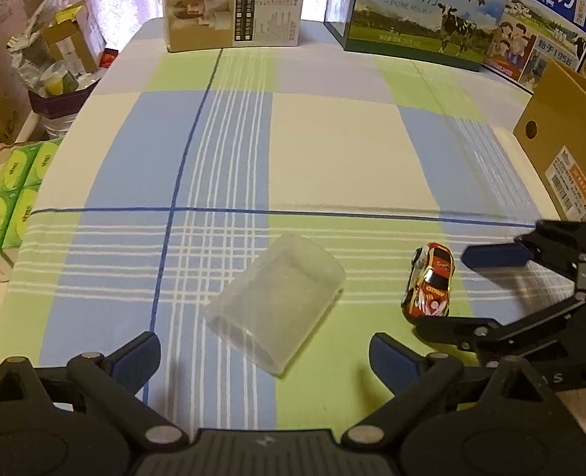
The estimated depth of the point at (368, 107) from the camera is 36.1 cm.
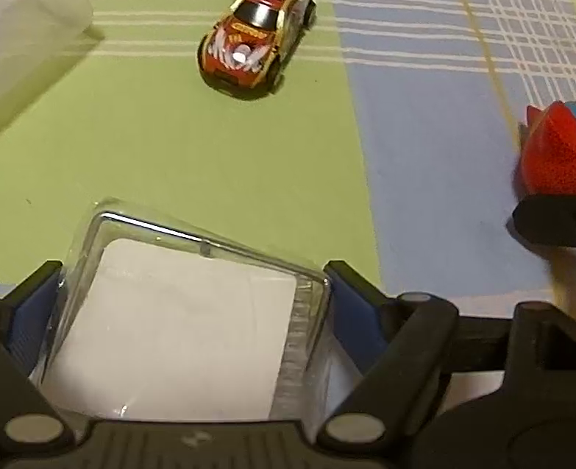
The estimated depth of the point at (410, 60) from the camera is 22.3 cm.
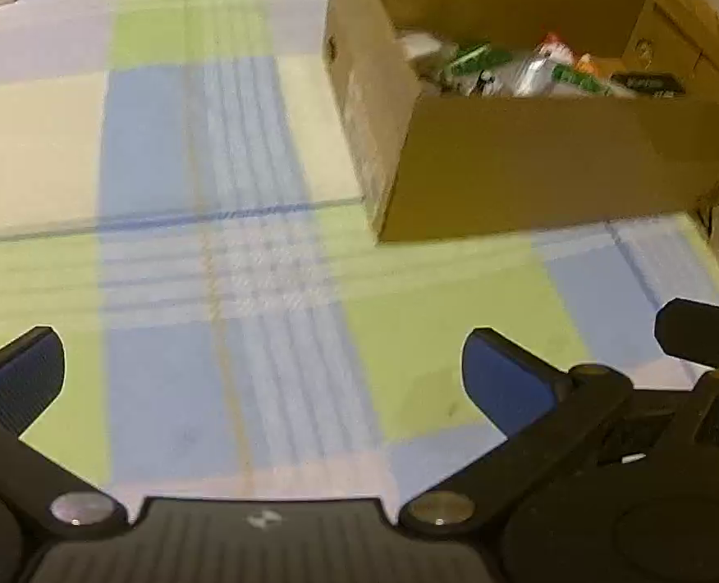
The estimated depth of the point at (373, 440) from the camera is 32.9 cm.
